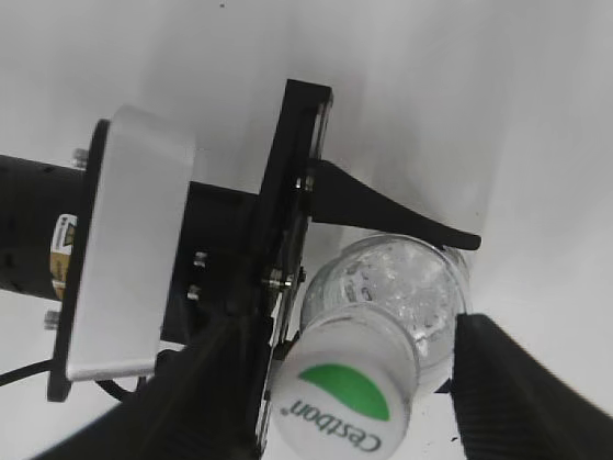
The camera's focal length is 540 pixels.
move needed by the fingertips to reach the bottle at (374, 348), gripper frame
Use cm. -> Right: 0.5 centimeters, up: 0.7 centimeters, back: 0.7 centimeters
